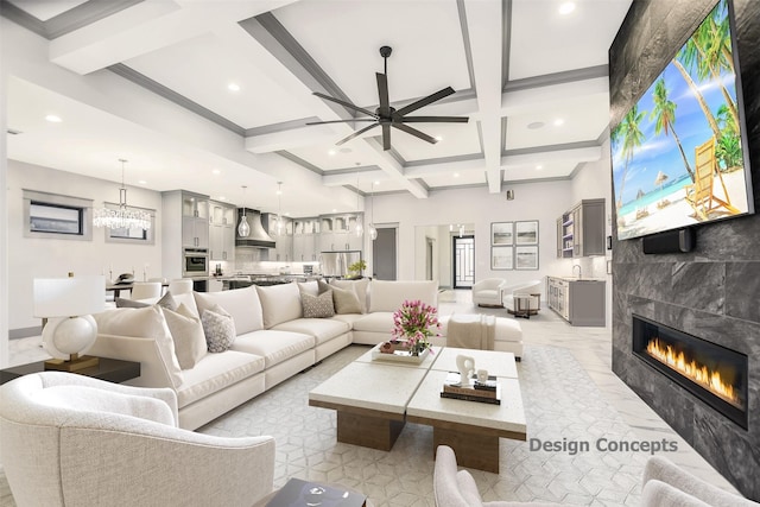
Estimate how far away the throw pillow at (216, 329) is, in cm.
283.6
